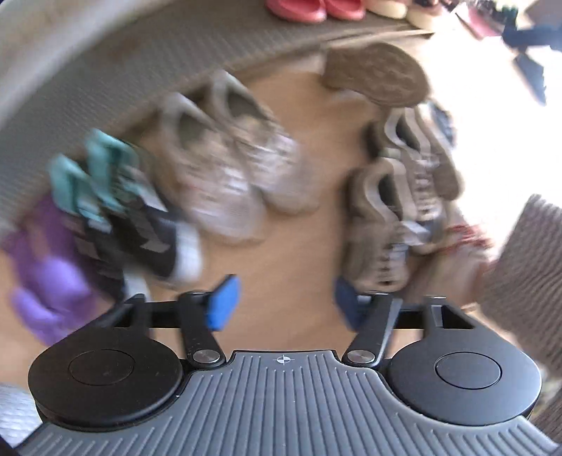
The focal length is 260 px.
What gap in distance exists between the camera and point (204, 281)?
37.7 cm

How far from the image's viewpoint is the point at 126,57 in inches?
14.10

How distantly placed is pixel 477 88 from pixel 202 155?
2.495 ft

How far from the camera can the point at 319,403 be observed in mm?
45

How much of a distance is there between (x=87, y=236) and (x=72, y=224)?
44 millimetres

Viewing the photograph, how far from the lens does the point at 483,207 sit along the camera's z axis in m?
0.468

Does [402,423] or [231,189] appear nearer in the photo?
[402,423]

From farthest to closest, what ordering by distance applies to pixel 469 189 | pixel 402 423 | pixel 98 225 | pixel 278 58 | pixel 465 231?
1. pixel 469 189
2. pixel 278 58
3. pixel 465 231
4. pixel 98 225
5. pixel 402 423

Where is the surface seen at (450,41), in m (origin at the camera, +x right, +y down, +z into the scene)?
(0.520, -0.558, 0.553)

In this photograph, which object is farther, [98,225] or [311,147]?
[311,147]

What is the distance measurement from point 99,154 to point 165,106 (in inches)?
4.76

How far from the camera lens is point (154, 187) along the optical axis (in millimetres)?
337

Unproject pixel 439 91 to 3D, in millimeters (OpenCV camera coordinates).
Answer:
(378, -311, 501)

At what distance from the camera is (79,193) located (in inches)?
11.61

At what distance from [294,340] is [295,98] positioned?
1.367 ft

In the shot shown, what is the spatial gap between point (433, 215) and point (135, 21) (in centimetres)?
70.7

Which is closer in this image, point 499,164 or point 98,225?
point 98,225

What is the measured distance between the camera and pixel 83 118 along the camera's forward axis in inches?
13.15

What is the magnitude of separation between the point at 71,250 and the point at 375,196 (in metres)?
0.487

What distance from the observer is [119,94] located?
0.348m

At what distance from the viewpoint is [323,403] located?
0.045 m

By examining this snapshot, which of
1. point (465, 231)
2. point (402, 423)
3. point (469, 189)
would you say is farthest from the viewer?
point (469, 189)

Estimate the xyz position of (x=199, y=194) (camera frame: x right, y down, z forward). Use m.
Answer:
(-0.119, -0.034, 0.350)
